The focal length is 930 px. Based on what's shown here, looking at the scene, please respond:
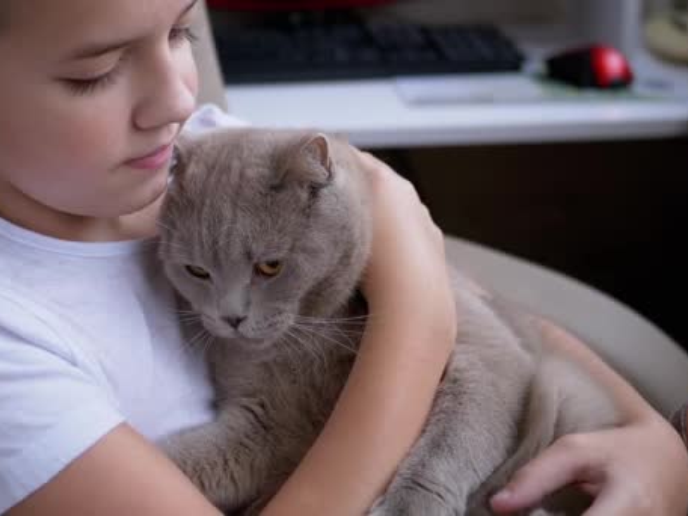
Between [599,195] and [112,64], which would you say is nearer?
[112,64]

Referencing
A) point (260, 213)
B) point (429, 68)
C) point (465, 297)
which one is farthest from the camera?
point (429, 68)

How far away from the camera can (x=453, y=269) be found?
1.12m

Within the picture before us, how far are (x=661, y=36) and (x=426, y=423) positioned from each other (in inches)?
42.2

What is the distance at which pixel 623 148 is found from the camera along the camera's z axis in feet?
7.19

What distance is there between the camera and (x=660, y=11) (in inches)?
73.6

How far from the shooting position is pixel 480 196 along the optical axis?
85.3 inches

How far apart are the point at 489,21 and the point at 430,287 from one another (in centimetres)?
112

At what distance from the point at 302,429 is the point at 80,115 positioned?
0.39 meters

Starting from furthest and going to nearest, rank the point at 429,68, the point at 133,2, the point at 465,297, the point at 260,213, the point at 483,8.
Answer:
the point at 483,8, the point at 429,68, the point at 465,297, the point at 260,213, the point at 133,2

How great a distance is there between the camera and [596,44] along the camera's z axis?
1.64 metres

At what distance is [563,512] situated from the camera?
0.90m

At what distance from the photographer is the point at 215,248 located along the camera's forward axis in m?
0.86

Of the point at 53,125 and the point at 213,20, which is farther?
the point at 213,20

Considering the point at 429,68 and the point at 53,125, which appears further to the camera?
the point at 429,68

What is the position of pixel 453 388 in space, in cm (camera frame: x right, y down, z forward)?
(11, 13, 91)

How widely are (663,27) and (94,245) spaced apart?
125 centimetres

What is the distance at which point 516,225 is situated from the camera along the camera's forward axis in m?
2.17

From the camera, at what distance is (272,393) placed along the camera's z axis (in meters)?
0.93

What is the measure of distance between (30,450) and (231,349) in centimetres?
27

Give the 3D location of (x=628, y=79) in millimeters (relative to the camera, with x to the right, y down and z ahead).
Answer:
(442, -279, 1468)

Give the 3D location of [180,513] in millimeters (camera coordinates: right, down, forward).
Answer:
(-135, 211, 760)

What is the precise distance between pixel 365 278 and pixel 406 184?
158mm
